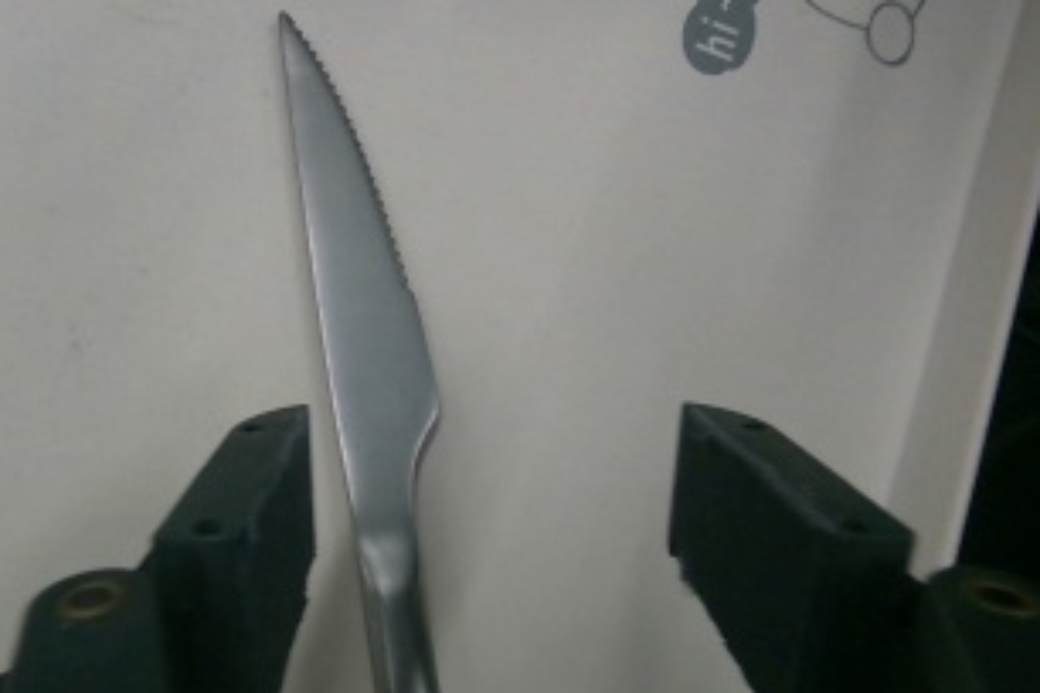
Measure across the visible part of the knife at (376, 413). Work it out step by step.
True size ≈ 2.1 cm
Edge pixels: (337, 419), (438, 404)
Size in the image = √((438 − 337)² + (419 − 404)²) = 102 px
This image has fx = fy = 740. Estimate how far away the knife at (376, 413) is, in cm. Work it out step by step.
Distance from the camera = focal length × true size ÷ size in the image = 740 × 2.1 ÷ 102 = 15.2 cm
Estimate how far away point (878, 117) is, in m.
0.191
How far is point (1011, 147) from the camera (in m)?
0.187
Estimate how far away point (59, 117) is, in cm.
15.3
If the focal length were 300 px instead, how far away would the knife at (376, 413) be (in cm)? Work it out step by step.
Distance from the camera = focal length × true size ÷ size in the image = 300 × 2.1 ÷ 102 = 6.2 cm
